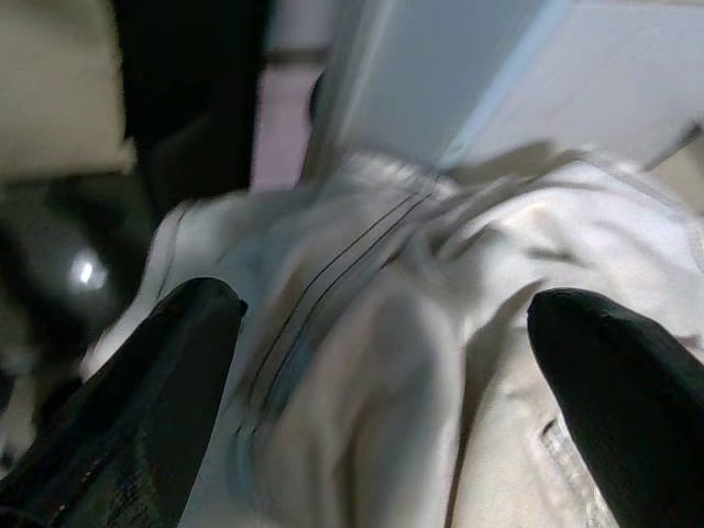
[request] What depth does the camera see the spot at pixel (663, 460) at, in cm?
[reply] ~6.8cm.
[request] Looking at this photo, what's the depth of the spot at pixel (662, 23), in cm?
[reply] ~23.7cm.
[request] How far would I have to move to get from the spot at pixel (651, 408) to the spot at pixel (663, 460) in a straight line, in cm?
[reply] ~0.8cm.
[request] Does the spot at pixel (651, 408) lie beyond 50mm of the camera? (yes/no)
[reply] Yes.
